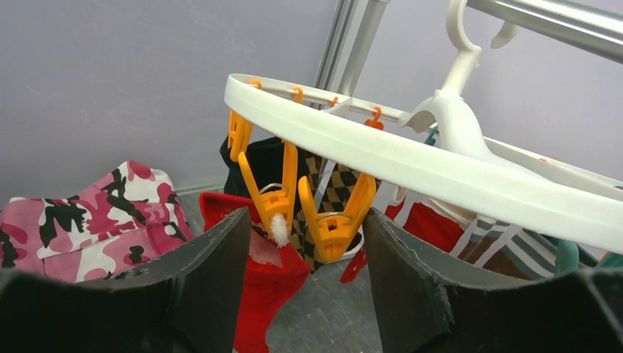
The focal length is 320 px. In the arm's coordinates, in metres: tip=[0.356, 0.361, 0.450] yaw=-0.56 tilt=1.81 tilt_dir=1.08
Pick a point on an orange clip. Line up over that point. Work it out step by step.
Orange clip: at (331, 226)
Going straight down, the gripper lands at: (306, 213)
Gap right in the picture ~ 0.010 m
Gap up in the picture ~ -0.009 m
Picture right, in the arm's axes = (cos(yaw), sin(yaw)) = (cos(-0.56), sin(-0.56)) = (0.847, -0.531)
Picture up, in the arm's axes = (-sin(yaw), cos(yaw)) = (0.531, 0.847)
Move = gap right * picture right + gap up * picture up = 0.010 * (0.847, -0.531) + (-0.009) * (0.531, 0.847) = (0.004, -0.013) m
Goal = tip + move = (0.356, 0.361) + (0.004, -0.013) = (0.360, 0.348) m
Distance to move = sqrt(0.004**2 + (-0.013)**2) = 0.014 m
Lined up already (within 0.02 m)? 0.014 < 0.02, so yes
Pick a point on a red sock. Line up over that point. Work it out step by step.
Red sock: at (269, 290)
Going straight down, the gripper lands at: (306, 213)
Gap right in the picture ~ 0.001 m
Gap up in the picture ~ 0.032 m, after correcting for the viewing angle (in raw pixels, the point is below the landing spot)
Picture right, in the arm's axes = (cos(yaw), sin(yaw)) = (cos(-0.56), sin(-0.56)) = (0.847, -0.531)
Picture up, in the arm's axes = (-sin(yaw), cos(yaw)) = (0.531, 0.847)
Move = gap right * picture right + gap up * picture up = 0.001 * (0.847, -0.531) + 0.032 * (0.531, 0.847) = (0.018, 0.027) m
Goal = tip + move = (0.356, 0.361) + (0.018, 0.027) = (0.374, 0.388) m
Distance to move = sqrt(0.018**2 + 0.027**2) = 0.032 m
Lined up already (within 0.02 m)? 0.032 >= 0.02, so no
